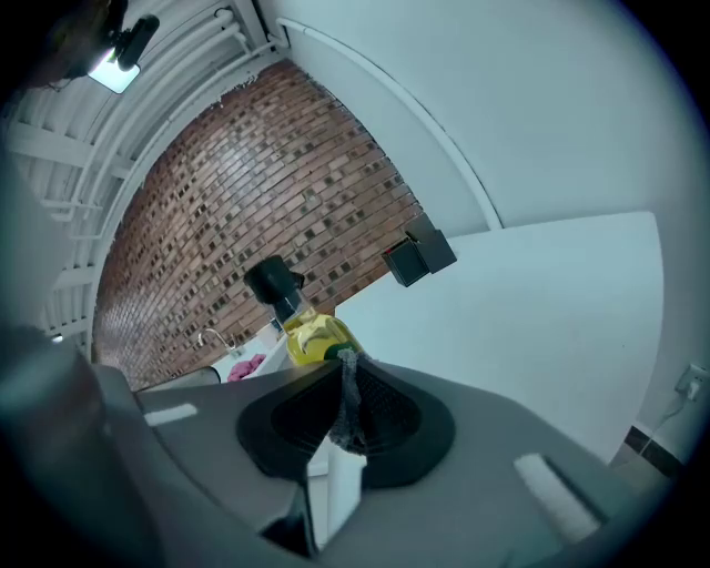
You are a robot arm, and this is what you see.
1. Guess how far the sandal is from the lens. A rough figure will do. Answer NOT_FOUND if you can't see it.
NOT_FOUND
2. Give a pixel on a bottle, and its distance along the optical axis in centimetres. Answer NOT_FOUND if you can't see it.
(307, 330), 11 centimeters
3. Please tell me whether pixel (208, 270) or pixel (326, 325) is farther from the camera.
pixel (208, 270)
4. How far does pixel (297, 174) lie from the point of view of this shot? A rough figure will do.
76 centimeters
